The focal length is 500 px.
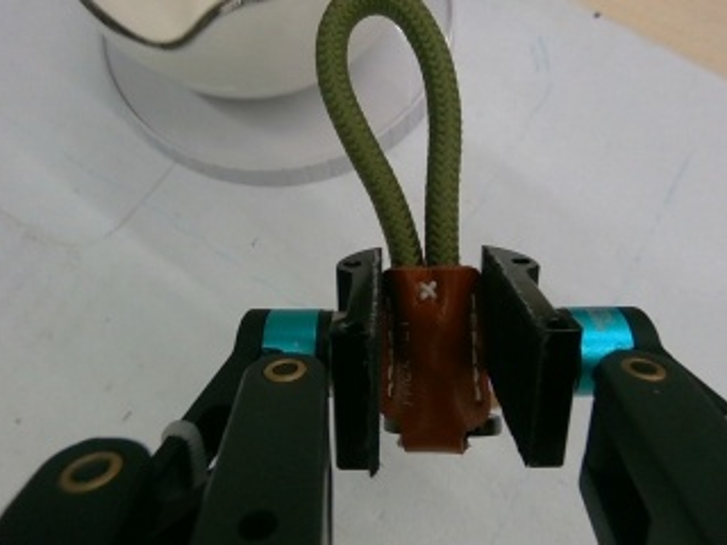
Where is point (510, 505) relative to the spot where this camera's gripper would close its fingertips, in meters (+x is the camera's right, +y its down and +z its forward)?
(0.044, 0.085, 0.078)

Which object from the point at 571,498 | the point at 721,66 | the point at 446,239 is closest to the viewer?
the point at 446,239

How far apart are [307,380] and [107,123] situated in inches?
8.84

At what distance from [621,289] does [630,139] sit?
0.074 m

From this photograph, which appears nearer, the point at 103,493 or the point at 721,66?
the point at 103,493

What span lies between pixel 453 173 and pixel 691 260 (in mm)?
176

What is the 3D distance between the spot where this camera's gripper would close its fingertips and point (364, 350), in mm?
42

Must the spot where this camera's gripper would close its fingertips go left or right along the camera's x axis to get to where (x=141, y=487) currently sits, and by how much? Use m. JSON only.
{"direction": "left", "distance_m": 0.036}

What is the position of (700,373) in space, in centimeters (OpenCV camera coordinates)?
(14.1, 4.2, 20.0)

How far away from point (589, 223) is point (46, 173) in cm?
25.1

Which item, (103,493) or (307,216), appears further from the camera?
(307,216)

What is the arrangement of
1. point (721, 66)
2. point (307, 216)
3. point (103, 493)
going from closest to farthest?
point (103, 493)
point (307, 216)
point (721, 66)

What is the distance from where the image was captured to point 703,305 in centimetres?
20.7

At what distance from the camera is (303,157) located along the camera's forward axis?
21.7 centimetres

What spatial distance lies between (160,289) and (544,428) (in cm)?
18.5

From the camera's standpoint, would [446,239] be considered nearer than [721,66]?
Yes

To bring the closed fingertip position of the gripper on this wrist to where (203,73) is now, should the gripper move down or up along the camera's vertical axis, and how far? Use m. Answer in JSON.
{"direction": "up", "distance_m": 0.076}

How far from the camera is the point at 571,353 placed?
0.230 feet

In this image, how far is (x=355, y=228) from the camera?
0.222 m

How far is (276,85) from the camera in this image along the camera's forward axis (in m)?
0.190

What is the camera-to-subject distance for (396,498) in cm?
19.3

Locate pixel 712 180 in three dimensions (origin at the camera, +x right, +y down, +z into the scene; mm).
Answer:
(162, -43, 222)

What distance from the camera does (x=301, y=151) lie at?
21.8 cm

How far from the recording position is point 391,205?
0.094 meters

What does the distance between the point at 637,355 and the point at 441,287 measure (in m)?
0.032

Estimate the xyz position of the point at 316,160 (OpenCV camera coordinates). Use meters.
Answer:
(-0.020, -0.049, 0.217)

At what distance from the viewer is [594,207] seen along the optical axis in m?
0.220
